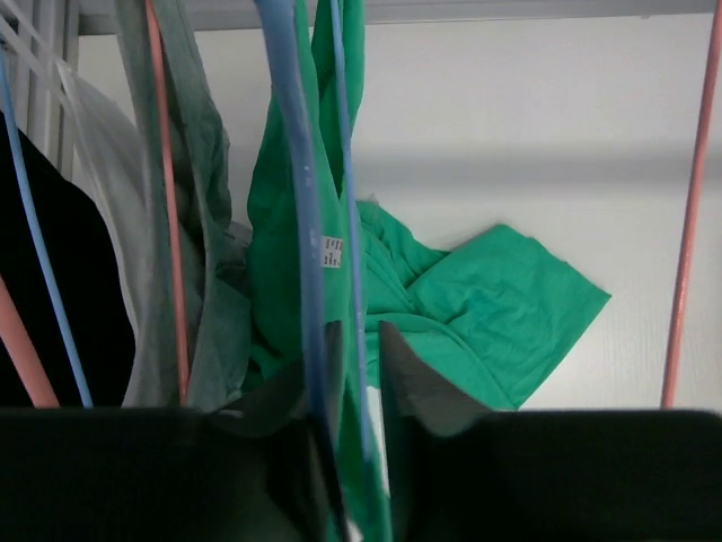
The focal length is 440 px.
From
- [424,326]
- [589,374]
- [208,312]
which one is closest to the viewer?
[208,312]

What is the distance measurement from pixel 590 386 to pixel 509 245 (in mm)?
173

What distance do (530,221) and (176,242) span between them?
1.279ft

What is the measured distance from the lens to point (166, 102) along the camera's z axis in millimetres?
199

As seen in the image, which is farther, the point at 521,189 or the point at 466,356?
the point at 521,189

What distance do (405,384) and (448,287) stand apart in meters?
0.37

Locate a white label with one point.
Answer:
[332, 251]

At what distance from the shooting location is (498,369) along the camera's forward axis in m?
0.46

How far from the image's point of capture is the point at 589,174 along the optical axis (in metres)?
0.48

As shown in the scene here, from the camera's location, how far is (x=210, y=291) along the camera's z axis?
0.24 m

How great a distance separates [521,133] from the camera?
489mm

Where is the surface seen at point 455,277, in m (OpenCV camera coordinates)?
(0.094, -0.001, 0.455)

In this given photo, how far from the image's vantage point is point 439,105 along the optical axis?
1.616 feet

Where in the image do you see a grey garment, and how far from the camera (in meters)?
(203, 226), 0.256 meters

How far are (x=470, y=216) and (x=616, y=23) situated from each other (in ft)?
0.93

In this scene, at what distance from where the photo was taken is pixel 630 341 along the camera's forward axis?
470mm

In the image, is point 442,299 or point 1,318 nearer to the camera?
point 1,318

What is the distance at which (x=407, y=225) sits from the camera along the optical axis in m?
0.48

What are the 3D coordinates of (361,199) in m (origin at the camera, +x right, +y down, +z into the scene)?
(-0.002, -0.086, 0.485)

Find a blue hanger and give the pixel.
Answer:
(307,203)
